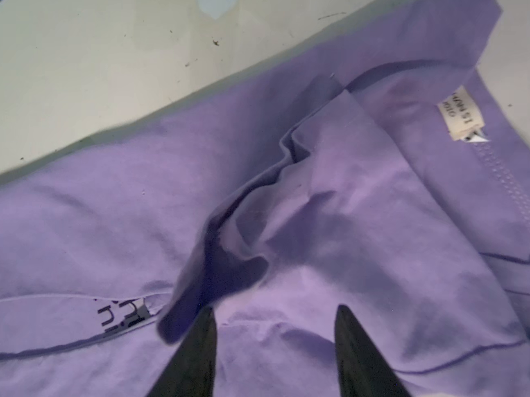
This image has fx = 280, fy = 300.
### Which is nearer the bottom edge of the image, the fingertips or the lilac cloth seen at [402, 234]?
the fingertips

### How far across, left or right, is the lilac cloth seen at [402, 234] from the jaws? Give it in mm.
right 76 mm

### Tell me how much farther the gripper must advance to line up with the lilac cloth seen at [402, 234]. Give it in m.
0.060 m

